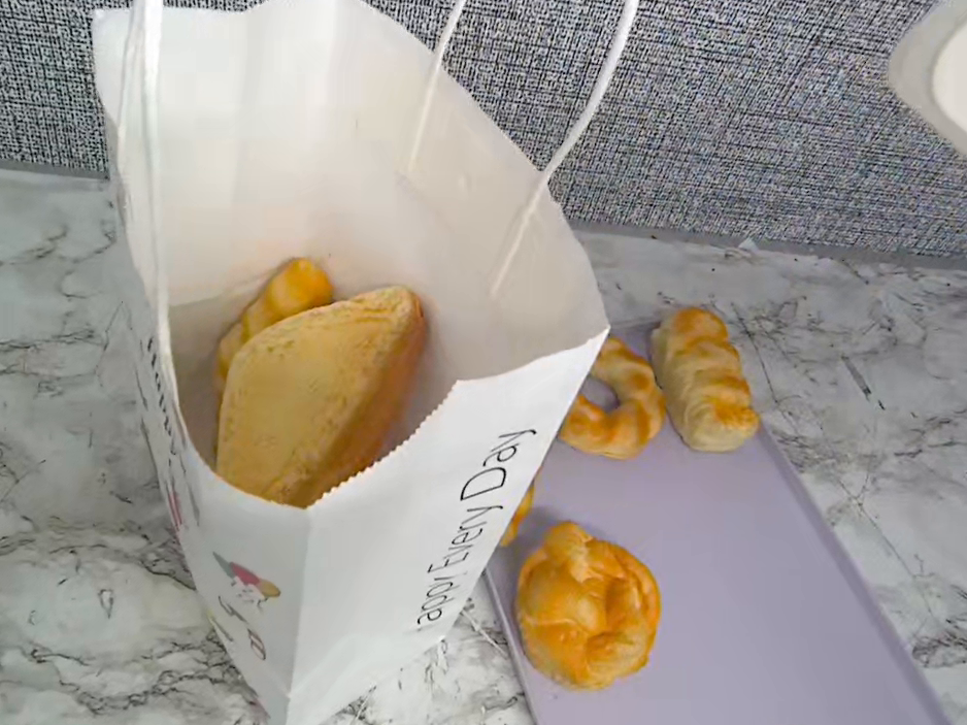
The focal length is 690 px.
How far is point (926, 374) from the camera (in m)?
0.647
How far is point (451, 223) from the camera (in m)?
0.318
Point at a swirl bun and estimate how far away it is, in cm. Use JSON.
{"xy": [586, 604], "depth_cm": 39.8}
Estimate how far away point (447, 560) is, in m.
0.297
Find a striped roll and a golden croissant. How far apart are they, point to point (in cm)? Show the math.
Striped roll: pixel (707, 380), depth ≈ 52.4 cm
Golden croissant: pixel (287, 290), depth ≈ 39.5 cm
Difference across the image ≈ 29.6 cm
Depth difference = 52.4 - 39.5 = 12.9 cm
Straight-line distance = √(difference across the image² + depth difference²) = √(29.6² + 12.9²) = 32.3 cm
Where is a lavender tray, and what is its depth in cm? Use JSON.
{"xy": [797, 684], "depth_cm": 44.8}
